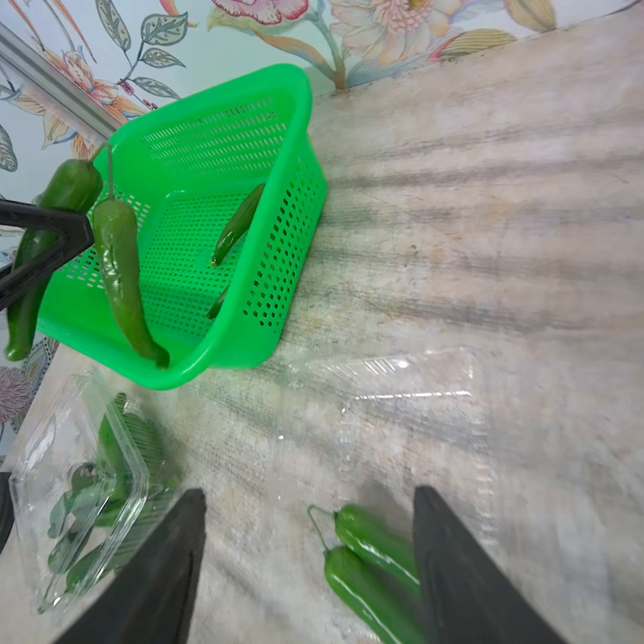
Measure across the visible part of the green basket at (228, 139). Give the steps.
Real span ≈ 26.4 cm
Opposite edges: (134, 381), (269, 67)
Apparent span = sqrt((269 - 134)^2 + (381 - 67)^2) = 342 px
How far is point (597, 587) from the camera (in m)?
0.167
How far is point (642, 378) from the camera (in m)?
0.184
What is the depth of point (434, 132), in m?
0.314
